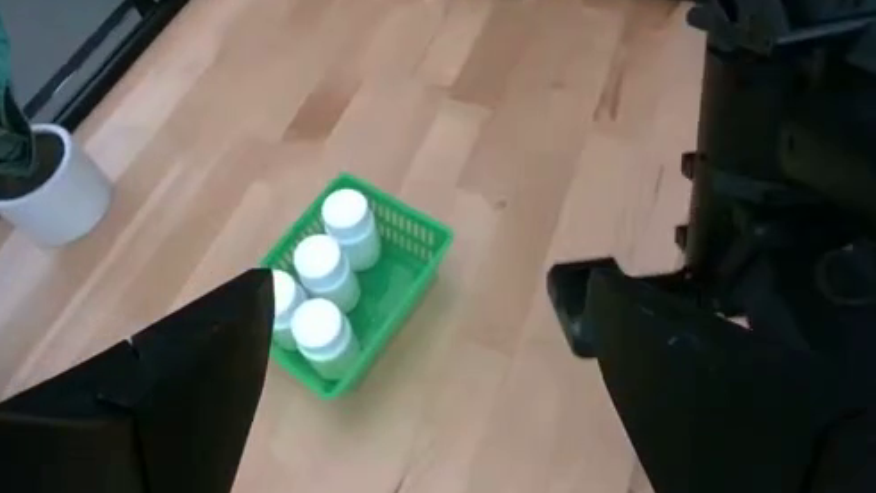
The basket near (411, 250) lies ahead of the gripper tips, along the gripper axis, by 34cm.
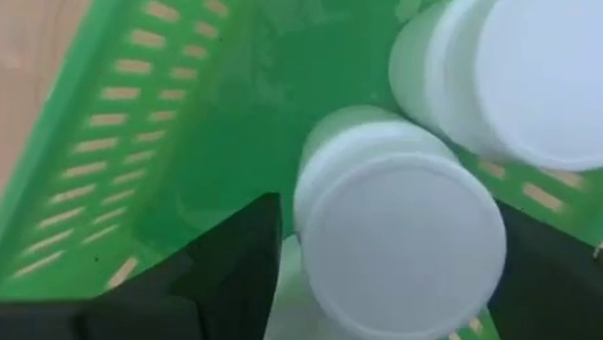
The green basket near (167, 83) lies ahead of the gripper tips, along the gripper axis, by 3cm.
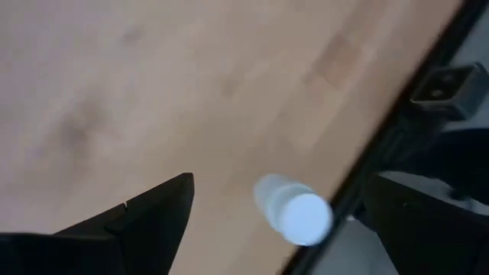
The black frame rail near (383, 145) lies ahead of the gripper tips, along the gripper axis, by 14cm.
